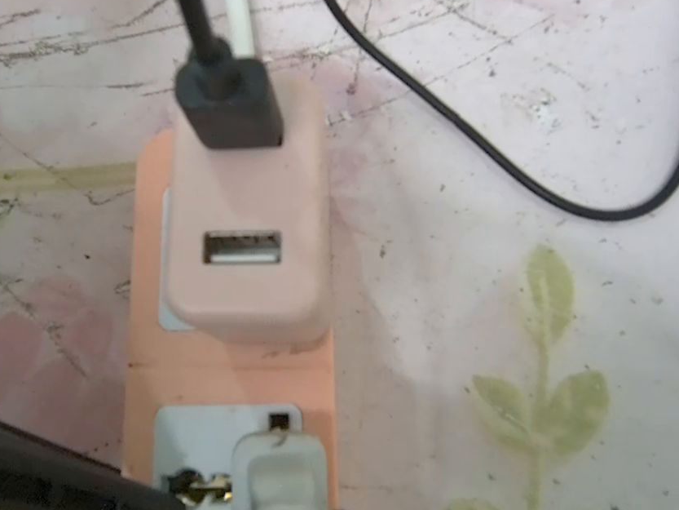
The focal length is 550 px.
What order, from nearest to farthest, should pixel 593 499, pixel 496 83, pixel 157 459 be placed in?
pixel 157 459 < pixel 593 499 < pixel 496 83

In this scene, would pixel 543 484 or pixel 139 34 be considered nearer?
pixel 543 484

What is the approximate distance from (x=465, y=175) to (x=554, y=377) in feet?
0.190

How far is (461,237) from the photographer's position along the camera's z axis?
0.538ft

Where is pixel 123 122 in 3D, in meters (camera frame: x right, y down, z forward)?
(-0.070, -0.040, 0.168)

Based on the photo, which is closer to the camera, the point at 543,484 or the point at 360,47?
the point at 543,484

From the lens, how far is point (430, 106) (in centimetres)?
17.1

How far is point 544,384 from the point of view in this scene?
157mm

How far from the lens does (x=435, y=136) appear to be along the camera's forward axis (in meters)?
0.169

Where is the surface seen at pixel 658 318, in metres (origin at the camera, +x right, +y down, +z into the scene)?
(0.086, 0.016, 0.161)

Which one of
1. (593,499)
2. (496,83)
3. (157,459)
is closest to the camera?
(157,459)

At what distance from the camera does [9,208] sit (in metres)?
0.162

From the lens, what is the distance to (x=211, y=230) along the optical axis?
0.088 m

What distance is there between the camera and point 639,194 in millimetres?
168

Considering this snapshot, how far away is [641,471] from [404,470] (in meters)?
0.061

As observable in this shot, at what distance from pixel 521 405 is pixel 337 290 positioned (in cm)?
5.7

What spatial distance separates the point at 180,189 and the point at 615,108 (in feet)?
0.459

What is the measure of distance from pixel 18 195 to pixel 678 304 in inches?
7.72

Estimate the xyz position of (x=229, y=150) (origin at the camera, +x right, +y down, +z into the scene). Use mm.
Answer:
(-19, -16, 90)

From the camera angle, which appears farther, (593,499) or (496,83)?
(496,83)

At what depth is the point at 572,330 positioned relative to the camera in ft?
0.525

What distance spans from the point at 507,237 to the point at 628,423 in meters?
0.055

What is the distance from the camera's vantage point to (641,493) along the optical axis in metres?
0.153
